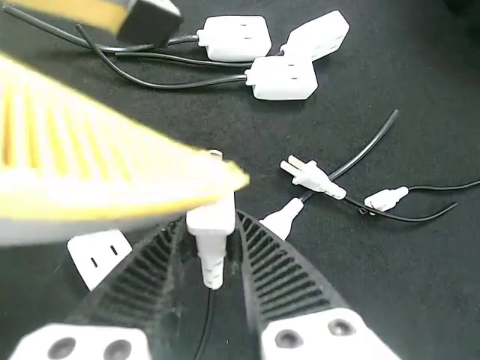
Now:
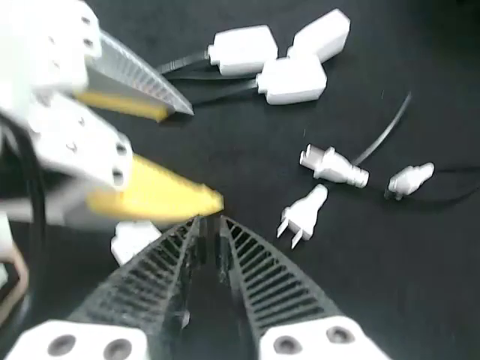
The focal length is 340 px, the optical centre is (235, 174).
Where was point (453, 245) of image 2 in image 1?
[418, 266]
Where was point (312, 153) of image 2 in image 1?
[294, 158]
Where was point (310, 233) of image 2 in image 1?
hidden
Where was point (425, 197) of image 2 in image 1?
[398, 215]
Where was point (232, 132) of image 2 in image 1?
[213, 124]
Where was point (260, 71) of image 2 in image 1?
[250, 64]
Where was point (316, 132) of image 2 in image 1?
[300, 135]
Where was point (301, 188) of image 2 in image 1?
[279, 193]
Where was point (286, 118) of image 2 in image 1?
[272, 117]
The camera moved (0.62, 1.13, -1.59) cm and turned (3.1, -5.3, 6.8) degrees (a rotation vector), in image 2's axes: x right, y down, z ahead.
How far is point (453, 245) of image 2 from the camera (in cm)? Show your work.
Same point in image 1: (418, 266)
Lens distortion: small
Corrected for the turn = (418, 266) rotated by (-3.1, 5.3, -6.8) degrees = (476, 266)
Disparity in x = 476 - 453 = 23 px
Pixels from centre = 476 - 235 = 241 px
Depth = (focal length * move right - pixels from centre * move ahead) / disparity = (340 * 0.62 - 241 * (-1.59)) / 23 = (210.8 - (-383.19)) / 23 = 593.99 / 23 = 25.8 cm
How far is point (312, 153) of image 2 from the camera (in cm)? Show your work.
Same point in image 1: (294, 158)
Lens distortion: small
Corrected for the turn = (294, 158) rotated by (-3.1, 5.3, -6.8) degrees = (326, 167)
Disparity in x = 326 - 312 = 14 px
Pixels from centre = 326 - 235 = 91 px
Depth = (focal length * move right - pixels from centre * move ahead) / disparity = (340 * 0.62 - 91 * (-1.59)) / 14 = (210.8 - (-144.69)) / 14 = 355.49 / 14 = 25.4 cm
